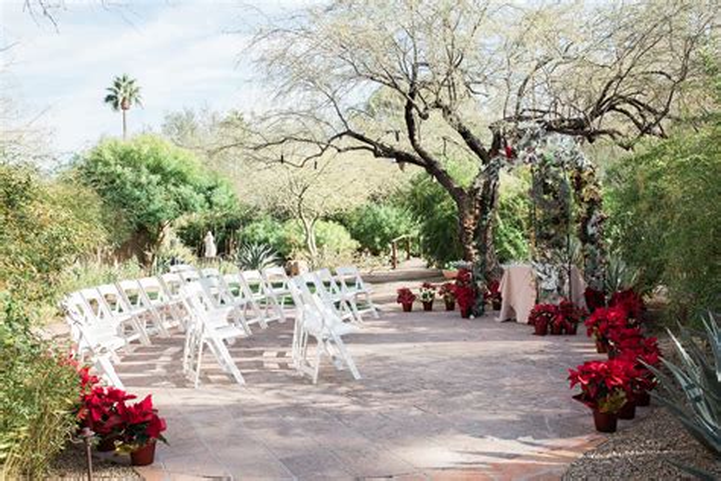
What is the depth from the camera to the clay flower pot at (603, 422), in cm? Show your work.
Edge pixels: (593, 420), (618, 420)
Physical size across the line of sight ≈ 15.1 cm
Size in pixels = 618 - 593 = 25 px
Focal length ≈ 760 px
Distance = focal length * physical size / size in pixels = 760 * 15.1 / 25 = 459.0 cm
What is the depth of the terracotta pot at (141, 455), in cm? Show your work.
Edge pixels: (130, 453), (155, 453)
Physical size across the line of sight ≈ 14.2 cm
Size in pixels = 155 - 130 = 25 px
Distance = focal length * physical size / size in pixels = 760 * 14.2 / 25 = 431.7 cm
